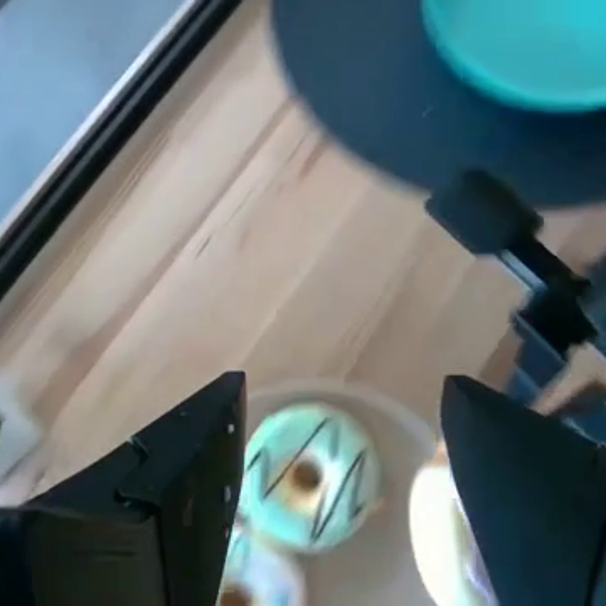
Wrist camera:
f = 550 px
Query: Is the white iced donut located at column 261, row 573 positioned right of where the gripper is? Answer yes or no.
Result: No
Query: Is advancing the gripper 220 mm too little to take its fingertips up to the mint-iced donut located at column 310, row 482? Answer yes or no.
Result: No
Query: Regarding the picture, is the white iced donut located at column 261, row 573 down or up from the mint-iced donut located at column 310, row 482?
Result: down
